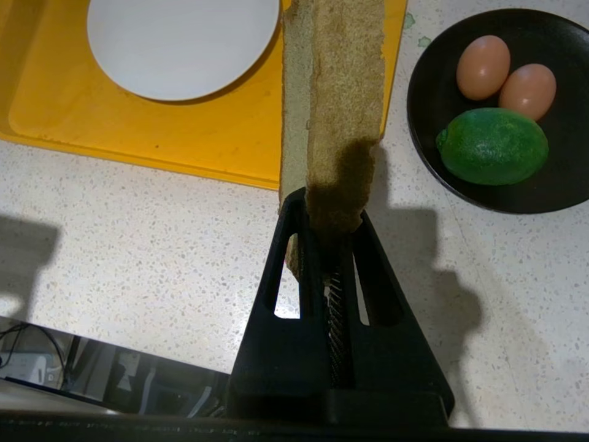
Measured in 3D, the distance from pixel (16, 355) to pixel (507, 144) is 143.8 cm.
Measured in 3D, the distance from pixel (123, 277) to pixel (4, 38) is 28.9 cm.
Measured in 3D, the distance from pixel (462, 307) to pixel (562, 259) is 10.0 cm.
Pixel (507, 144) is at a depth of 31.3 cm.
